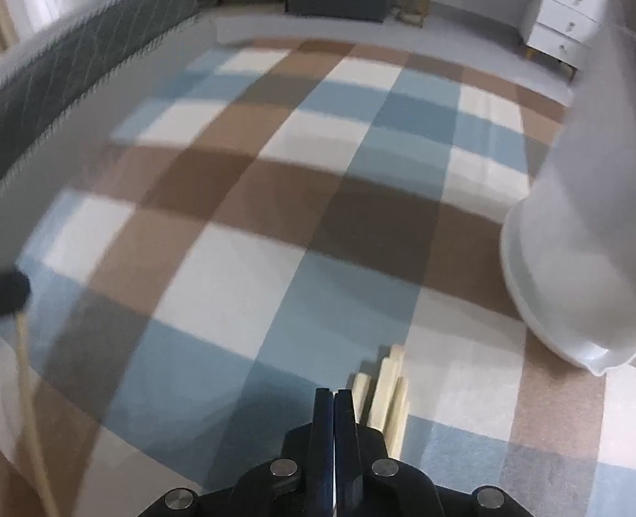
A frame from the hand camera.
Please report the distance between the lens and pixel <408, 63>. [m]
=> I'd estimate 0.311 metres.
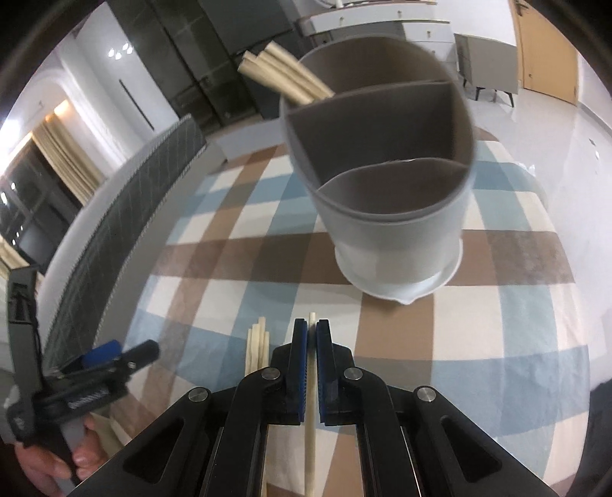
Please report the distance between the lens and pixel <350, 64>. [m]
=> I'd estimate 0.115 metres.
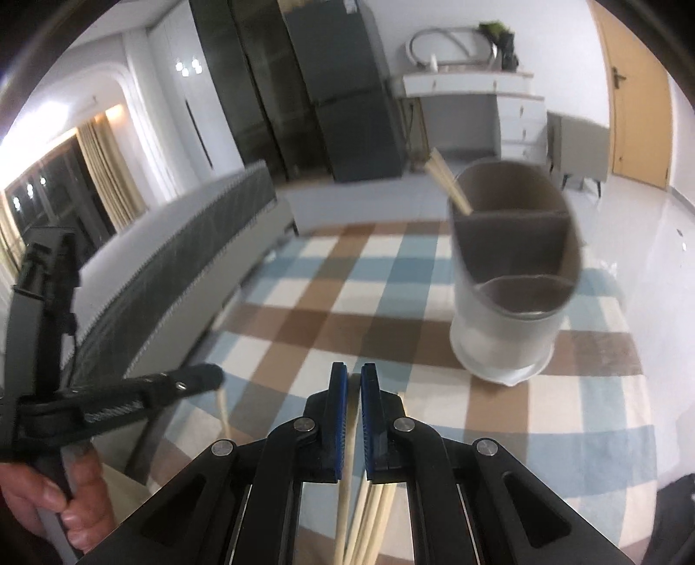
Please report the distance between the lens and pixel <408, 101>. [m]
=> I'd estimate 1.571 metres.
